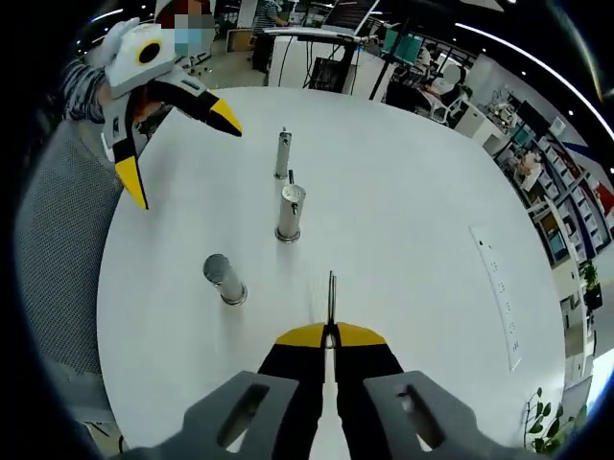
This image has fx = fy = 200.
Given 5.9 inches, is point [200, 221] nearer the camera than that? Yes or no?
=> No
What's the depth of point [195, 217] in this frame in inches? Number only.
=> 7.8
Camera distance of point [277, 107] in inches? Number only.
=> 14.0
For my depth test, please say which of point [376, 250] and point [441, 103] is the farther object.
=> point [441, 103]
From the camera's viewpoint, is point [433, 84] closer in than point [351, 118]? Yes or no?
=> No
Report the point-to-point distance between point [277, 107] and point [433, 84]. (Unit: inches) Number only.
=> 93.1
